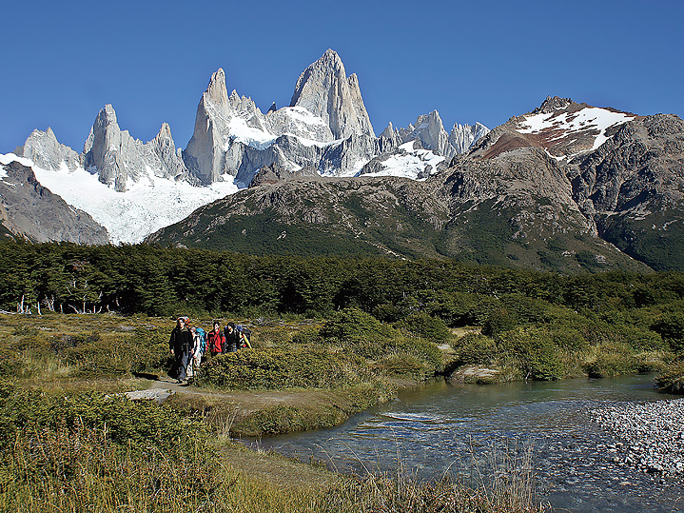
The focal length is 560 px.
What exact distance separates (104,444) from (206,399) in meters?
9.94

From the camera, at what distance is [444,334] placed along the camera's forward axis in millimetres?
45260

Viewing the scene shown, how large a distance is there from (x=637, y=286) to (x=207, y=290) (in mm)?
59680

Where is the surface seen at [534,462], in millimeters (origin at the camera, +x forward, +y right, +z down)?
(13537, 4759, 5088)

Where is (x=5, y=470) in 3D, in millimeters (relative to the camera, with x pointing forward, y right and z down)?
(7286, -4269, 2722)

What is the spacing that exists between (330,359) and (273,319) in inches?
1998

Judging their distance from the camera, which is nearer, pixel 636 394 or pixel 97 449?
pixel 97 449

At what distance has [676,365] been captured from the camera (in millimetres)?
30096

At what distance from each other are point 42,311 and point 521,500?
7916 centimetres

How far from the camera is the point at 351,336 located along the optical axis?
3717 cm

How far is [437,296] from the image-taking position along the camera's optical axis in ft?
224

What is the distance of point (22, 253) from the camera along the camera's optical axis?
251 feet

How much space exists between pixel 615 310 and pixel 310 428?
1939 inches

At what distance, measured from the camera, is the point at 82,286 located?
76.1 m

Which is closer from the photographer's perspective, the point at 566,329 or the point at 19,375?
the point at 19,375

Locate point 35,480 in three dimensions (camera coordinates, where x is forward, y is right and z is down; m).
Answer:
(7.37, -3.94, 2.88)

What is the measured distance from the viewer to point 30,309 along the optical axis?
2916 inches

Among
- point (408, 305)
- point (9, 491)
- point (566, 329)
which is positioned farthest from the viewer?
point (408, 305)

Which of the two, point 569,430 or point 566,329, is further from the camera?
point 566,329

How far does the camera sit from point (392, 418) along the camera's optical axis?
1961cm

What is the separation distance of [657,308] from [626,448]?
52.7 meters

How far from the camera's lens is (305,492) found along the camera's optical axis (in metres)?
9.09

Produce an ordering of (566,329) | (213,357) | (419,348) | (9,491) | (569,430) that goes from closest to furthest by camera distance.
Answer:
(9,491), (569,430), (213,357), (419,348), (566,329)
